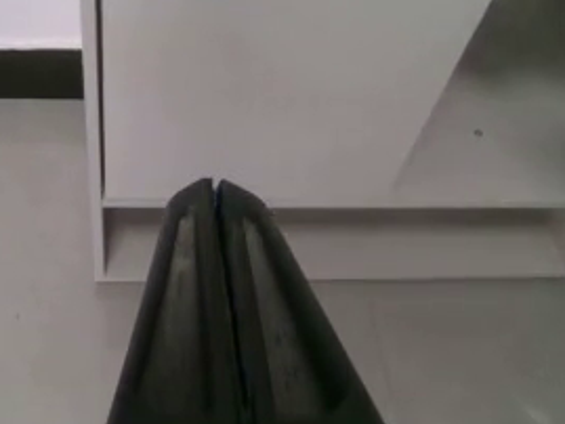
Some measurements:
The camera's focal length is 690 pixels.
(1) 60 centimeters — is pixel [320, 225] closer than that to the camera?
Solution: Nope
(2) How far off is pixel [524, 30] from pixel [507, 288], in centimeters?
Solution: Around 29.1 centimeters
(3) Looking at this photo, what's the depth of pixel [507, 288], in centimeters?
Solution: Around 83.0 centimeters
